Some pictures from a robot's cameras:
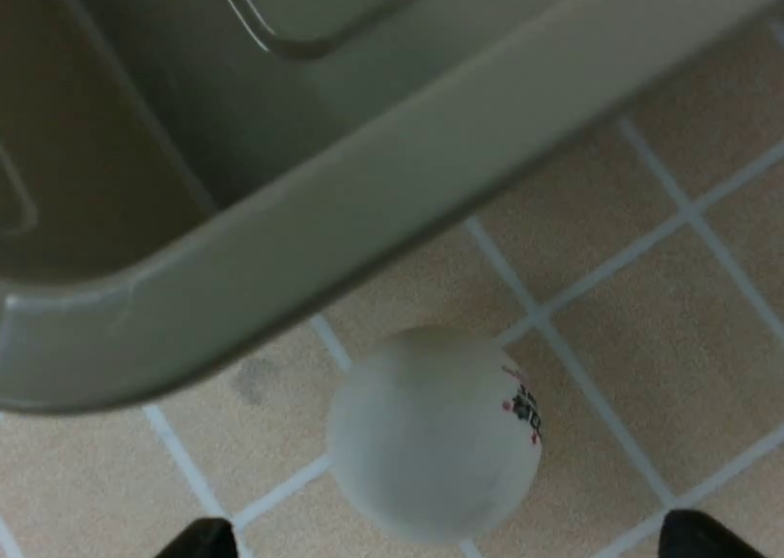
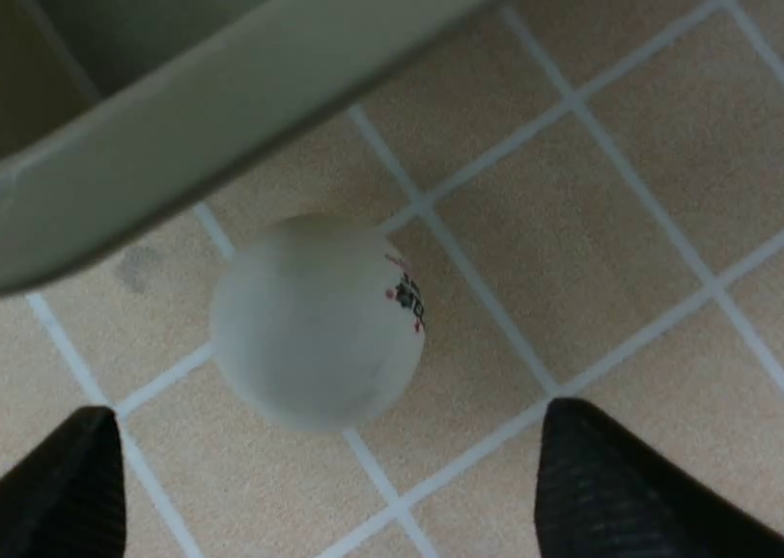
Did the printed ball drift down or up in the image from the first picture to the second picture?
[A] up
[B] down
[A]
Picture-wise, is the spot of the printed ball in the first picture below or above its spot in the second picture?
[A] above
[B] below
[B]
